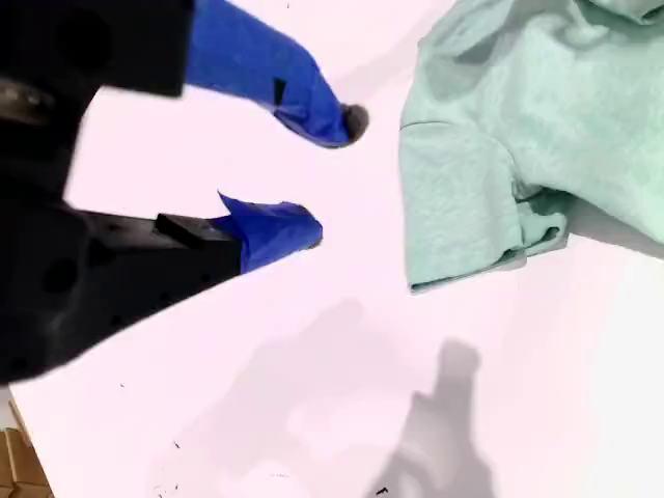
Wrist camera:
Q1. Can you tell how far pixel 541,252 is from the camera, in cm?
A1. 14.2

